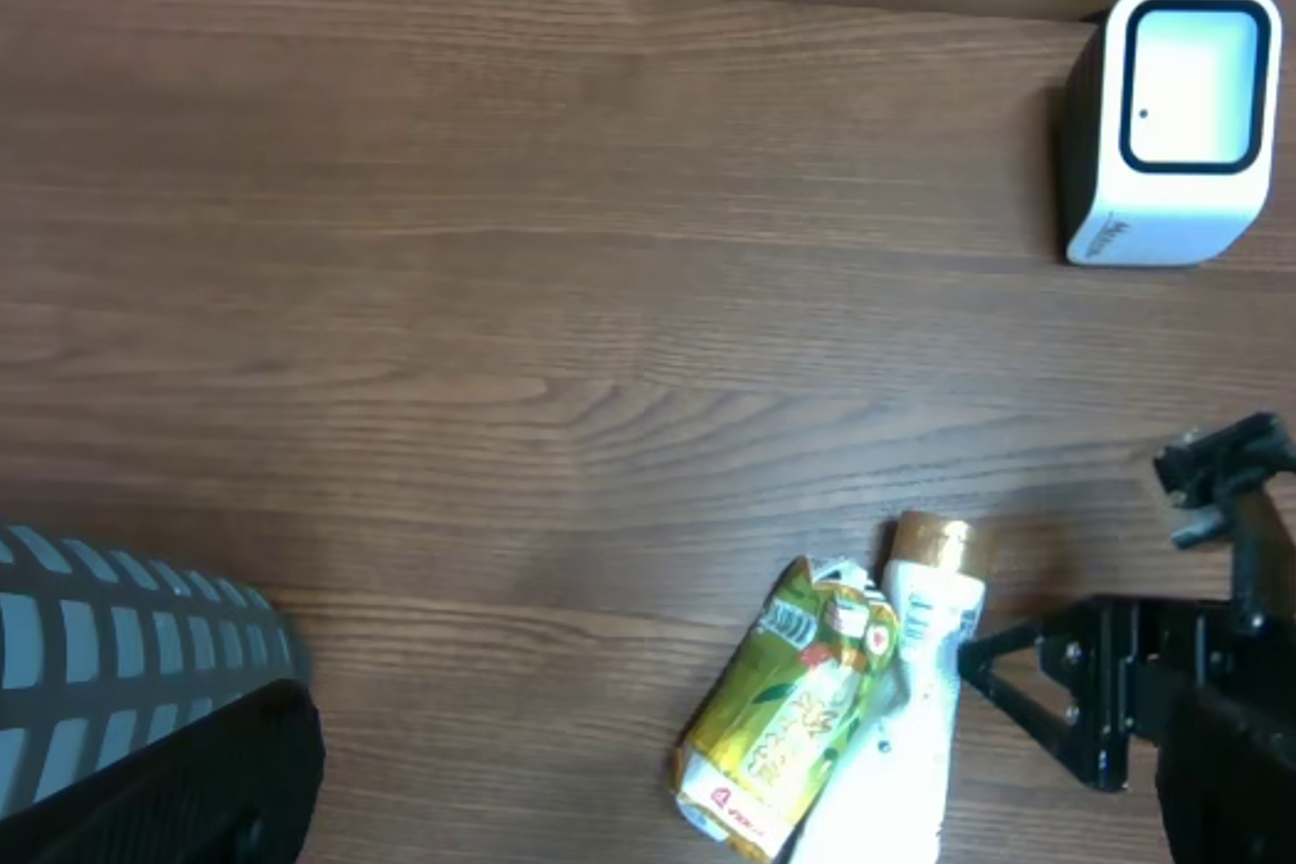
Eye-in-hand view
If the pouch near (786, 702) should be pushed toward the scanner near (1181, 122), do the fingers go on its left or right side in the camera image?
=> left
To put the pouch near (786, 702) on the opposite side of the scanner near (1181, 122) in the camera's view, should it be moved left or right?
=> right
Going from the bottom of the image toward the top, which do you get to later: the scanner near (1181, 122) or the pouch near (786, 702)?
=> the scanner
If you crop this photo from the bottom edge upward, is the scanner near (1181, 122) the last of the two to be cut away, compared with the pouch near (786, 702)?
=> yes
